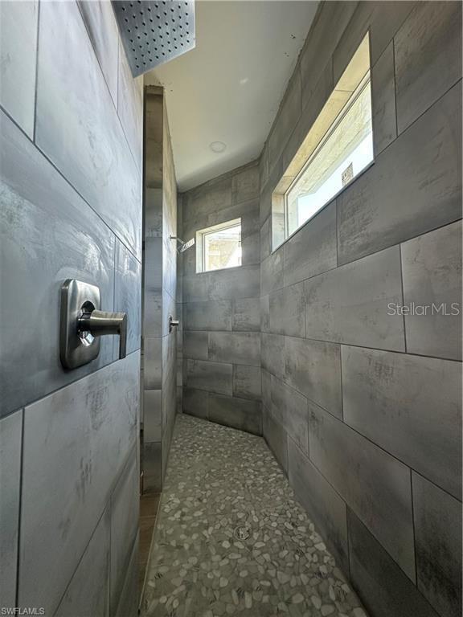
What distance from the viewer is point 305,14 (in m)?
1.36

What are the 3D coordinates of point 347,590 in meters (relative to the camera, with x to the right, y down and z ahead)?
(0.49, 1.20, 1.05)

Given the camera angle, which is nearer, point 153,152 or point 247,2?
point 247,2

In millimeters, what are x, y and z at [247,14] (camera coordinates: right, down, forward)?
(85, -1598, 1350)

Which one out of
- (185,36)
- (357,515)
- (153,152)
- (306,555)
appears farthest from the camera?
(153,152)

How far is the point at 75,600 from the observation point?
43 cm

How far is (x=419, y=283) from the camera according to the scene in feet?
2.48

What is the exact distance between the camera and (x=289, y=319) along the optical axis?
1790mm

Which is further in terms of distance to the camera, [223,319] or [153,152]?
[223,319]

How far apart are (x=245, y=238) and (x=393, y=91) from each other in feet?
6.06

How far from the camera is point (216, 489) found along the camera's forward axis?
1.69m

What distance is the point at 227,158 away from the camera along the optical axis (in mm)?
2576

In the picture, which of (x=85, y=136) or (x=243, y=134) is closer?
(x=85, y=136)

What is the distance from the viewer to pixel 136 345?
0.94m

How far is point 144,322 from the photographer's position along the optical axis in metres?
1.77

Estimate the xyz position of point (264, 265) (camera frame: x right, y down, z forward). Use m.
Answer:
(0.32, -0.42, 2.41)

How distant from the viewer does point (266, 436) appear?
7.57 ft

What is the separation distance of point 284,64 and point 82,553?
2.46m

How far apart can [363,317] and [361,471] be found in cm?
62

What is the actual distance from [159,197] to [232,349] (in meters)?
1.63

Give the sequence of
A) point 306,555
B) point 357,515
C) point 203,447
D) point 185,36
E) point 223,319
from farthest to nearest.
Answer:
point 223,319 → point 203,447 → point 306,555 → point 357,515 → point 185,36

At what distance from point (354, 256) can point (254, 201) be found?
1.82m

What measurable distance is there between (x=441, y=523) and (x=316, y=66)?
6.78ft
